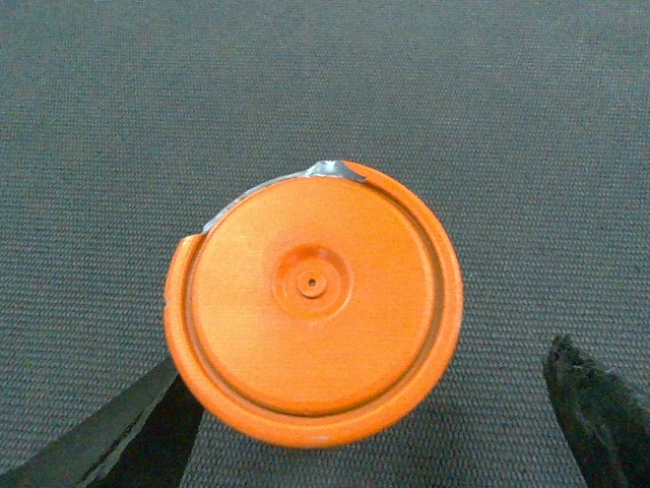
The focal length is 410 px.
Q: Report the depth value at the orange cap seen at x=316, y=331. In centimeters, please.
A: Roughly 6.8 cm
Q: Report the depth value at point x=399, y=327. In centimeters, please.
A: Roughly 6.7 cm
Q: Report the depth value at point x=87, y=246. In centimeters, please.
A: Roughly 15.8 cm
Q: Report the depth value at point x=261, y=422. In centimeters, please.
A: Roughly 6.5 cm
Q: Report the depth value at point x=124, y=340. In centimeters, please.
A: Roughly 14.2 cm
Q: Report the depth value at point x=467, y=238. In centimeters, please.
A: Roughly 15.7 cm
